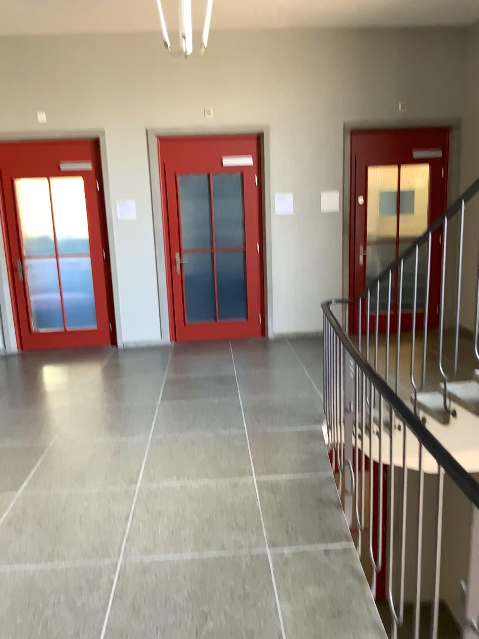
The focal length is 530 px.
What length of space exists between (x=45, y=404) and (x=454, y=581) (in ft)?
12.4

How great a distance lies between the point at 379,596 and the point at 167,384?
3.10 meters

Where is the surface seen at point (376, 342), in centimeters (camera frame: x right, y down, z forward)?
(90, 19, 347)

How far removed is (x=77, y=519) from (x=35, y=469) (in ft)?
2.34

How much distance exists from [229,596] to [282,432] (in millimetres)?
1698

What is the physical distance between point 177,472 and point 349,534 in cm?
118

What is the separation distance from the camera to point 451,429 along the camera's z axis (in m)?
2.77

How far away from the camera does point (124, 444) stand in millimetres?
3666

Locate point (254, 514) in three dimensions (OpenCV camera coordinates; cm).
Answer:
(8, 106, 279)

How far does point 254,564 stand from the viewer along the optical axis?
2.40m

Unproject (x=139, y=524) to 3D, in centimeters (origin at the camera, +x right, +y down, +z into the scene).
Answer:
(-51, 109, 273)

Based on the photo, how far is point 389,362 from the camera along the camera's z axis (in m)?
3.30

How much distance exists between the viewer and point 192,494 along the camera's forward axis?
3.00m

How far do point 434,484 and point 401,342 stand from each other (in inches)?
67.1

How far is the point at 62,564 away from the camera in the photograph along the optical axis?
244 centimetres

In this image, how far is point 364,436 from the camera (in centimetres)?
233

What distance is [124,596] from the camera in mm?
2225

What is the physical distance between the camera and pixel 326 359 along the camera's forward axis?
12.0 feet
